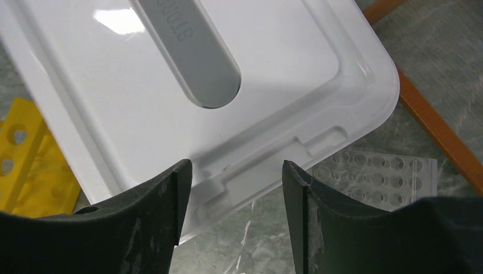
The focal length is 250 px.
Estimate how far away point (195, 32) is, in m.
0.172
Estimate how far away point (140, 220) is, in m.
0.079
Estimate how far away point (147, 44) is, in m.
0.171
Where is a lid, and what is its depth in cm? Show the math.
Pixel: (141, 109)
Edge pixels: (45, 120), (384, 120)
Size in the image = 384 - 45 = 339 px
Actual size: about 22.2 cm
Depth = focal length * actual size / size in the image = 250 * 22.2 / 339 = 16.4 cm
